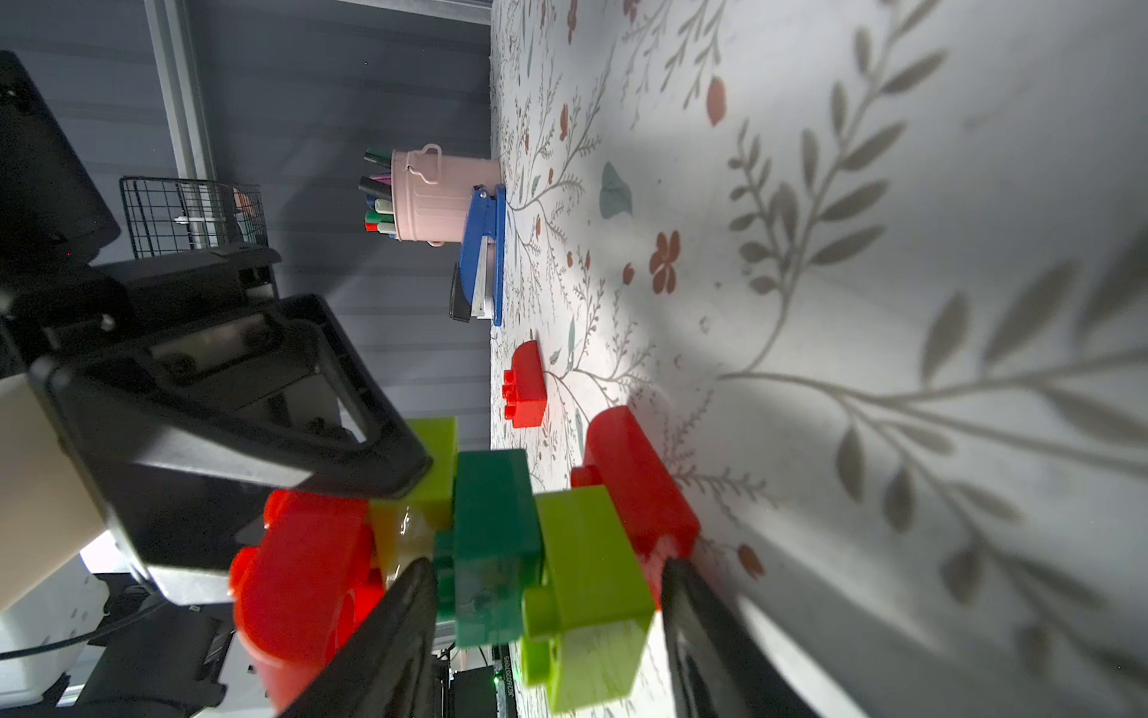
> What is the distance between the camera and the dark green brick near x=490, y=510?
~10 centimeters.
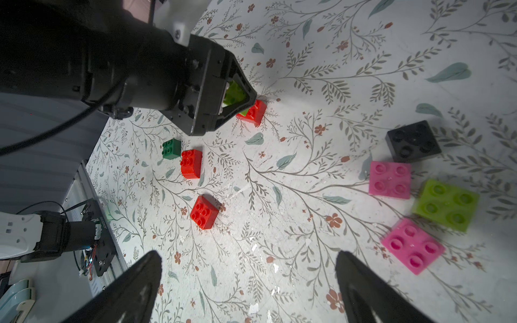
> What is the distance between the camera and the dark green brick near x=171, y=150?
~36 centimeters.
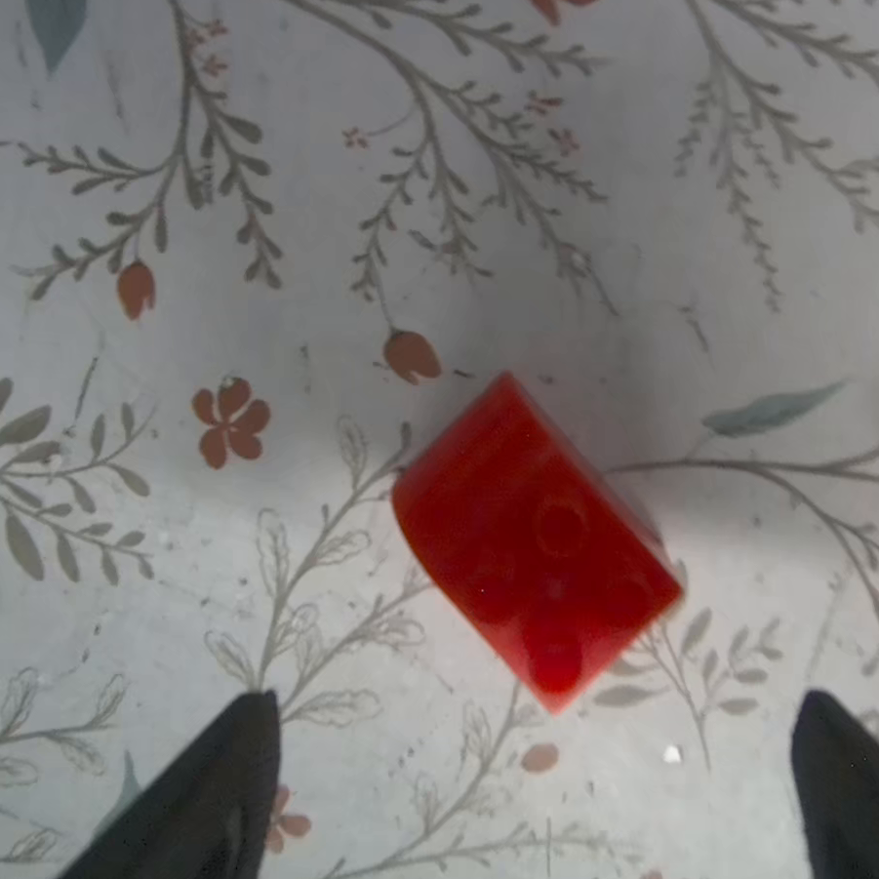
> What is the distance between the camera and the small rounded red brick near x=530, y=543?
~11 centimeters.
